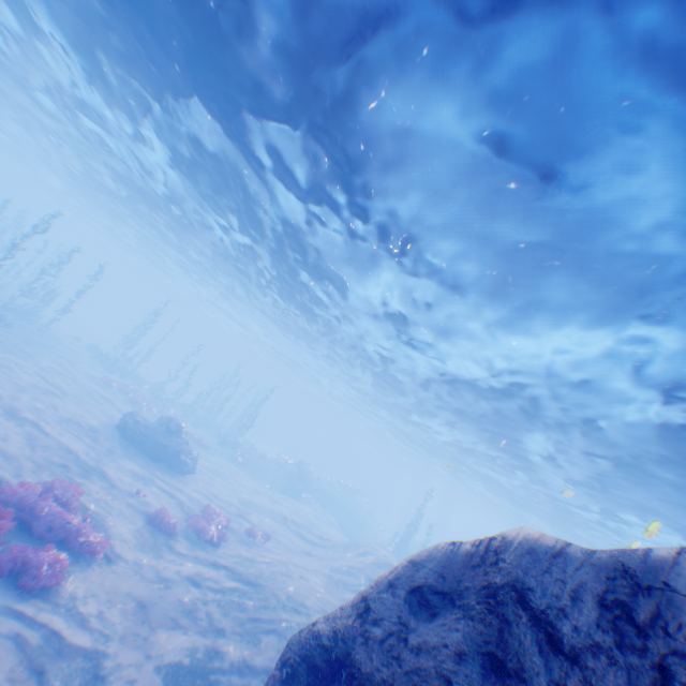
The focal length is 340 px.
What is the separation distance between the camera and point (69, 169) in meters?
32.6

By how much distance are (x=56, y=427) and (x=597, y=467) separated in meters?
25.1

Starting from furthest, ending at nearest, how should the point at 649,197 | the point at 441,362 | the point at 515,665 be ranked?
the point at 441,362
the point at 649,197
the point at 515,665

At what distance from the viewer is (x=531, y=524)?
40469mm

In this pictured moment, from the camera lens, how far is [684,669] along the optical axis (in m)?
2.57

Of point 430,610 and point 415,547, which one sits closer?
point 430,610

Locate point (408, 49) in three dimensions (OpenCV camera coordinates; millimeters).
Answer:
(1280, -5692, 6660)

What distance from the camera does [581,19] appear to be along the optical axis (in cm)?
498

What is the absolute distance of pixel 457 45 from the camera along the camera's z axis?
614 cm

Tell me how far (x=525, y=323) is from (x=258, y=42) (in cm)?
1093

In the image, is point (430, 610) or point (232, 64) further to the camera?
point (232, 64)

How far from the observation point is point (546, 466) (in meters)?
21.2

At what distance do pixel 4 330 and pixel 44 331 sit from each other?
6260mm

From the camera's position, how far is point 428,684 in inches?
145

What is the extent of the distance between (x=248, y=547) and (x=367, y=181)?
15.4 meters

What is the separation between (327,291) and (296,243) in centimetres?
344

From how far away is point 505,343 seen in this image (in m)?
12.9

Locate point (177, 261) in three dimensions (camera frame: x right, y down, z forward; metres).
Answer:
(-18.09, -8.96, 37.47)

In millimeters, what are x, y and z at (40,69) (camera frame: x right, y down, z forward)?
(-15601, -14110, 17672)

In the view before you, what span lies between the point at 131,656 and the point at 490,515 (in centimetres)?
5934

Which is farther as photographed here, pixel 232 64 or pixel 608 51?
pixel 232 64

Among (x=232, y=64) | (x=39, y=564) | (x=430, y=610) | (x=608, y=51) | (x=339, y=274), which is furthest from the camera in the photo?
(x=339, y=274)

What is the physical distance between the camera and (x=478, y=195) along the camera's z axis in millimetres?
8383
